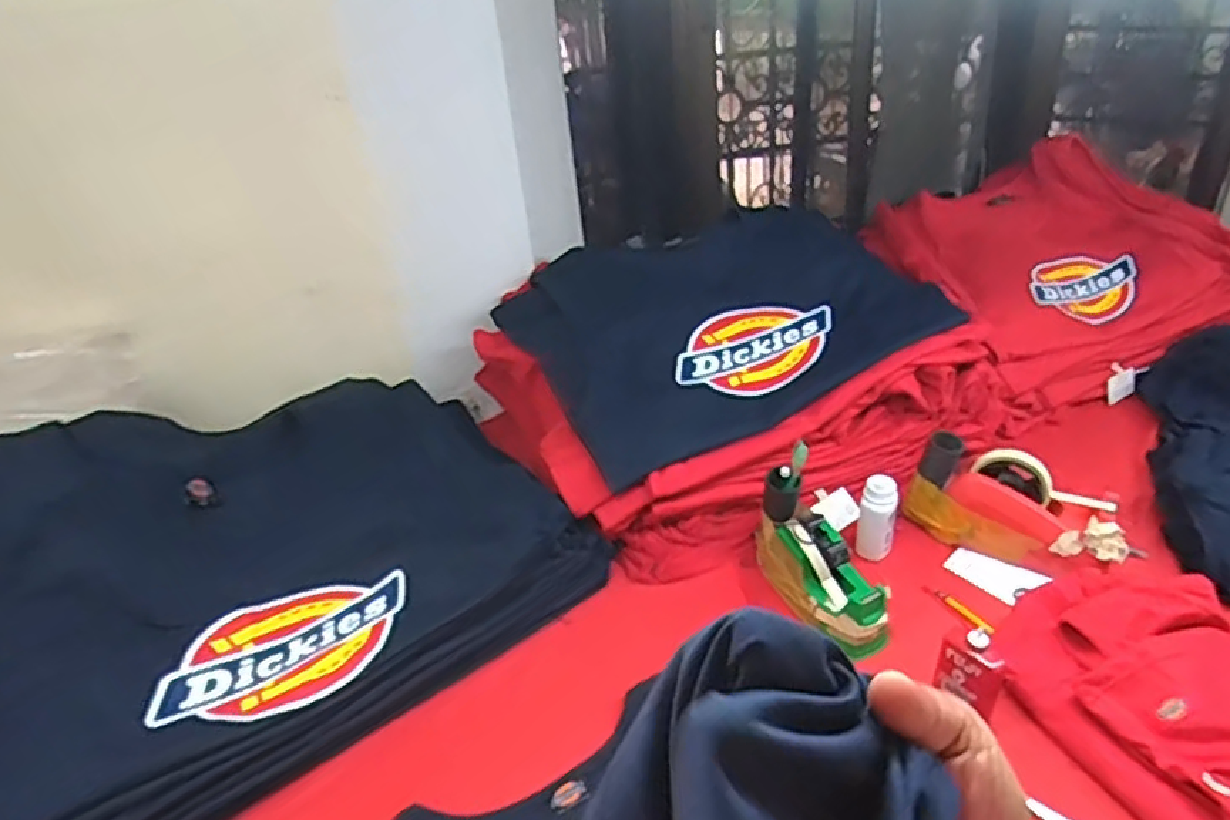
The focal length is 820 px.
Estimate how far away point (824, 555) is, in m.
0.835
